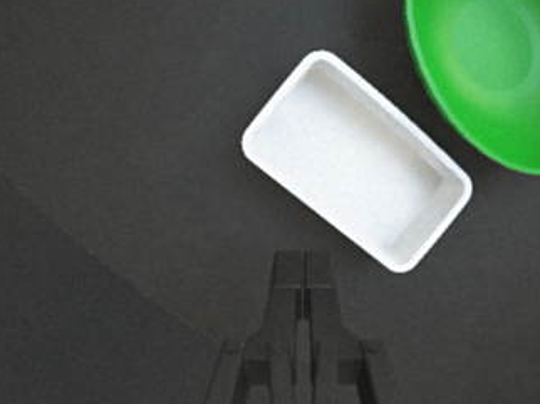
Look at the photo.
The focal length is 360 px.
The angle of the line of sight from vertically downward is 12°.
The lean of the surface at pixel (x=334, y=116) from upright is 90°.
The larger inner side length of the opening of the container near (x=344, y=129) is 4.3 inches.
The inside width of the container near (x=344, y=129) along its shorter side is 2.4 inches.
